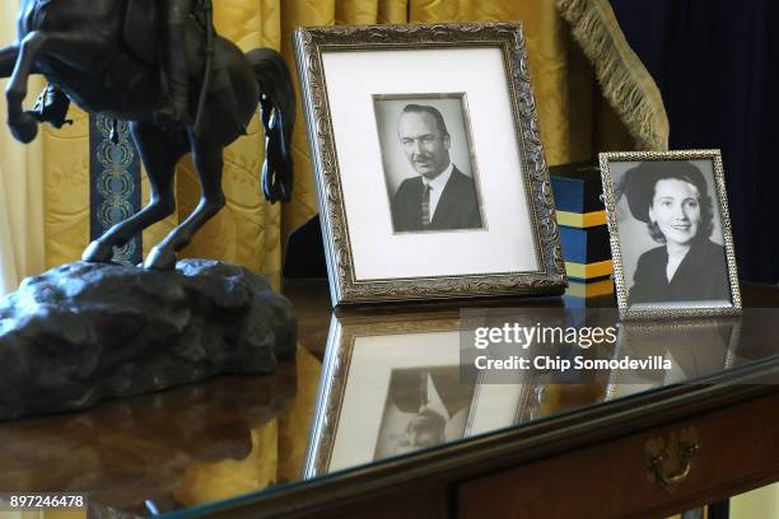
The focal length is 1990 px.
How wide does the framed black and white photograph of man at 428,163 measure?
Maybe 0.29 meters.
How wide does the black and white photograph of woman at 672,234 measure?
Maybe 0.12 meters.
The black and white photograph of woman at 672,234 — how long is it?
Roughly 0.18 meters.
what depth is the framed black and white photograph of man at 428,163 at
2.46 meters, roughly.
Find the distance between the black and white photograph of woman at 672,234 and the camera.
It's about 2.40 meters away.
